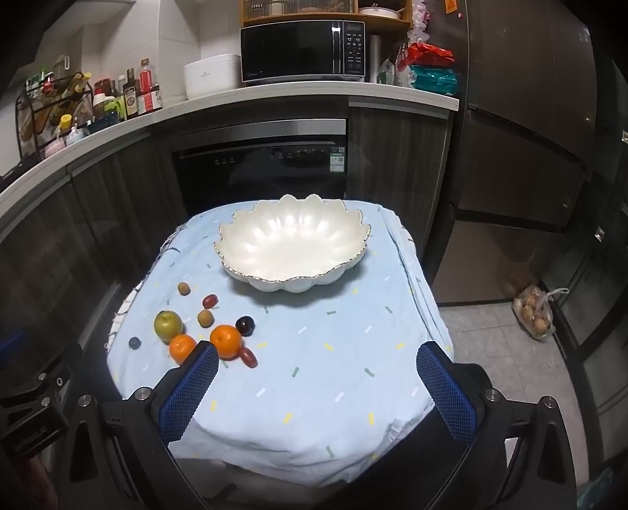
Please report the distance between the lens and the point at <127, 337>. 31.6 cm
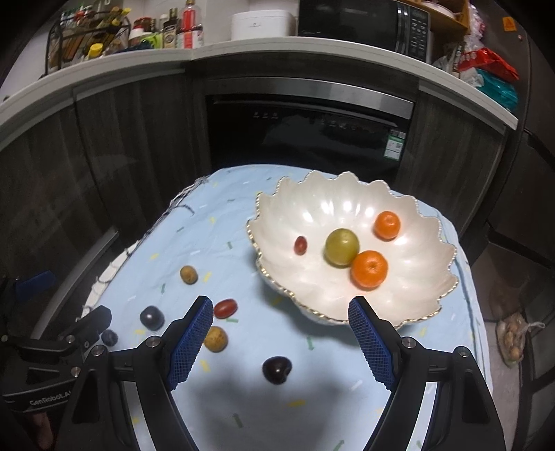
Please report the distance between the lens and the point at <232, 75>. 45.3 cm
